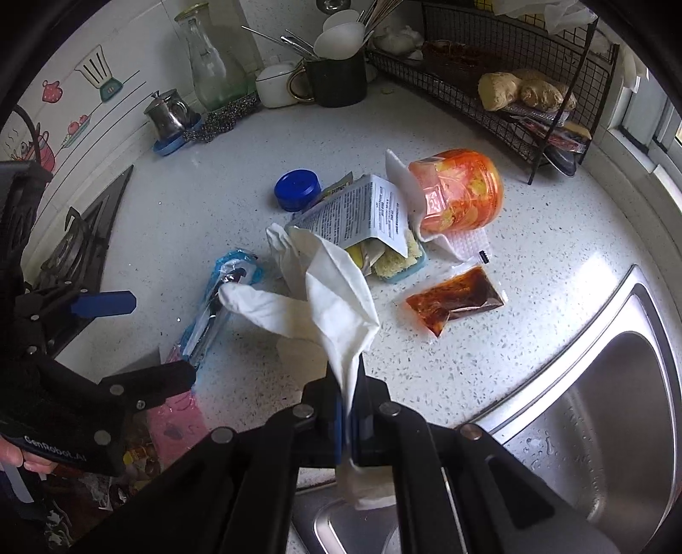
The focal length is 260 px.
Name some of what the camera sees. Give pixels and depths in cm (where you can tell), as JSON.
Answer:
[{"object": "white rubber glove", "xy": [332, 289], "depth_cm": 11.6}, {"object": "speckled counter", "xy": [489, 361], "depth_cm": 15.5}, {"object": "sauce packet", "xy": [453, 300], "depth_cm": 17.1}, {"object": "steel sink", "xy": [597, 404]}, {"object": "steel pot", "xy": [168, 115], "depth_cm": 32.9}, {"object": "printed leaflet", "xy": [354, 212], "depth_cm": 17.0}]

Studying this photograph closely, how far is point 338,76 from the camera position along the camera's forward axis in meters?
0.275

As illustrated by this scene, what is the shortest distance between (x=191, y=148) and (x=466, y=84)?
18.22 inches

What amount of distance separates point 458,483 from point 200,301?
23.5cm

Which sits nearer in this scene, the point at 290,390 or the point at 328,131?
the point at 290,390

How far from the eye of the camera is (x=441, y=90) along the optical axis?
0.837 ft

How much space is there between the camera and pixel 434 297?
6.84 inches

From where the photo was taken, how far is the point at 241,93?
39.2 cm

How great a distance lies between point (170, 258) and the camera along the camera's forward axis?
24.9 centimetres

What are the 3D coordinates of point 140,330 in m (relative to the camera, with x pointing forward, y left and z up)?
(0.217, 0.220, -0.043)

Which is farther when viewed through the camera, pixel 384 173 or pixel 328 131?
pixel 328 131

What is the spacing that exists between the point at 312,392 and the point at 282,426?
0.024m

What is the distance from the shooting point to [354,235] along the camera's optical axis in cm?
16.1

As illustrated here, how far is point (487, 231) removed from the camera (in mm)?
197

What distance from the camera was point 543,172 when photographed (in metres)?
0.217

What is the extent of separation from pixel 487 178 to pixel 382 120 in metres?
0.216

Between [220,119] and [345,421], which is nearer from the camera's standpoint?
[345,421]

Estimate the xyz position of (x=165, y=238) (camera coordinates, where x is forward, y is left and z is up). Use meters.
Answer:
(0.268, 0.223, 0.067)
